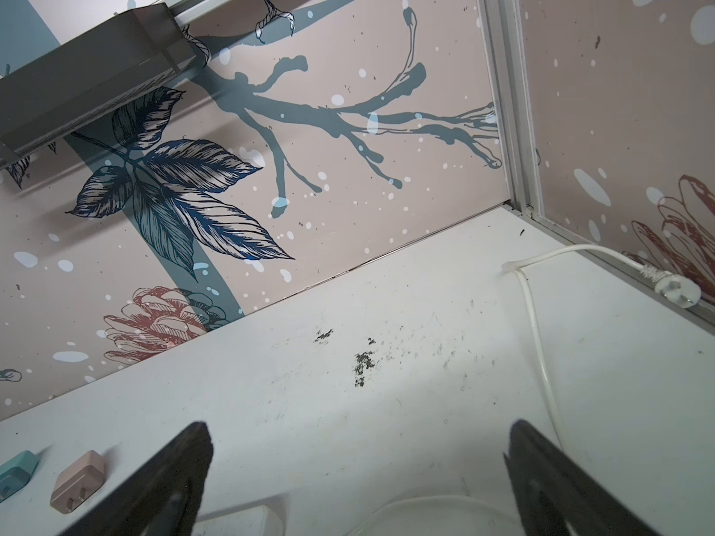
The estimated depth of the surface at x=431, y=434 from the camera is 257 millimeters.
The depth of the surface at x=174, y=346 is 577 millimeters.
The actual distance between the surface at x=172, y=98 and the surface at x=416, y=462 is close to 552 millimeters.
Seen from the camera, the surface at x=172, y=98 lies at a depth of 457 millimeters.
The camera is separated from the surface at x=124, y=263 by 558 millimeters.
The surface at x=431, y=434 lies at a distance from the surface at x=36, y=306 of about 746 millimeters.
